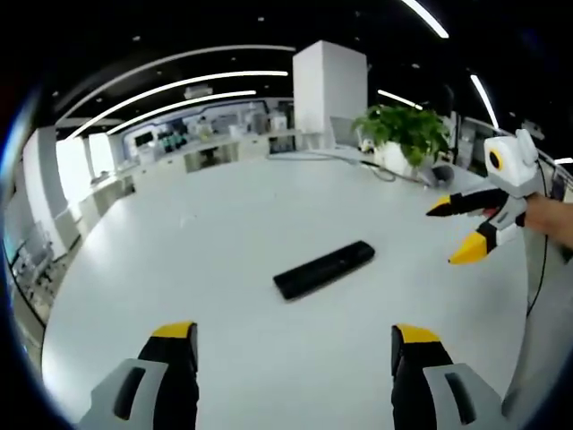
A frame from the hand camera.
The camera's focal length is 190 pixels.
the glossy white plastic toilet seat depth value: glossy white plastic toilet seat not visible
